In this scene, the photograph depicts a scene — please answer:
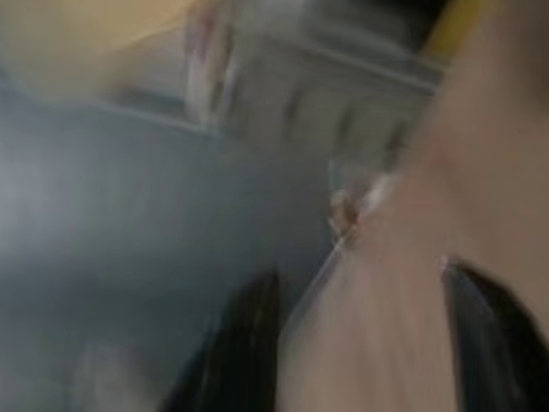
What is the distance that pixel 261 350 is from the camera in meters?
0.079

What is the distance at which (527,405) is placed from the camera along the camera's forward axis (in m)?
0.070

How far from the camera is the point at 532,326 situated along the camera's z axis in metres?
0.083

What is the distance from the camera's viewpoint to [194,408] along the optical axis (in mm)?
70

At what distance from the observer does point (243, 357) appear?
0.077m

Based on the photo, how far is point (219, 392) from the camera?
0.072 metres

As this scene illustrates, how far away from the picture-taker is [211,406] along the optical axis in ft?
0.230

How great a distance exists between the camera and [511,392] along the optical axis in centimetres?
7.3
